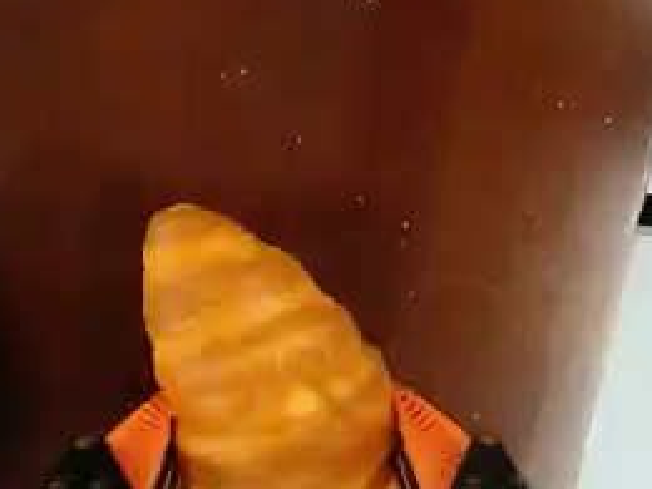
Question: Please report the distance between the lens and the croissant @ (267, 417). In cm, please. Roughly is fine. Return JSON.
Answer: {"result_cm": 15}

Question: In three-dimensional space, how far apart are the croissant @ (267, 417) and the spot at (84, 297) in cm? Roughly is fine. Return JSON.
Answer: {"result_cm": 8}

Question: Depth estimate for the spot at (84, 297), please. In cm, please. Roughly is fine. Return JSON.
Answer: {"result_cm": 20}

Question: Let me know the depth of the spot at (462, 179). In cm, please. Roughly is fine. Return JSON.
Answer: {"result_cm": 21}

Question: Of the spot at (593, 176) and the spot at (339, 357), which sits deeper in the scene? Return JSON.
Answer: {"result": "spot at (593, 176)"}

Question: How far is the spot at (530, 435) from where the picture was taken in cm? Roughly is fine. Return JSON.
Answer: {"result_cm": 22}

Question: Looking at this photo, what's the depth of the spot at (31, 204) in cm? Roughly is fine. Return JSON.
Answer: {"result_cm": 19}

